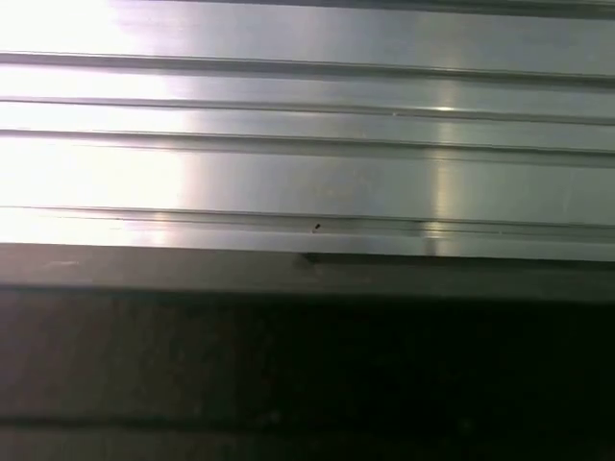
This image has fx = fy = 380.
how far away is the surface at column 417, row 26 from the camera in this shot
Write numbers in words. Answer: eight inches
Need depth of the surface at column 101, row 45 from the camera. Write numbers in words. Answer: eight inches
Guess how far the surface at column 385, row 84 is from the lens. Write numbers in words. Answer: eight inches
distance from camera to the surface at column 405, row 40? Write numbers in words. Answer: eight inches
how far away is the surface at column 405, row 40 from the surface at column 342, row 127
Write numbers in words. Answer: two inches
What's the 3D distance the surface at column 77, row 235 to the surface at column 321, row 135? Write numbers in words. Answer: five inches
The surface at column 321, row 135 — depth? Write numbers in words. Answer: eight inches
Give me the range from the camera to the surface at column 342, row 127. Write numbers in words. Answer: eight inches
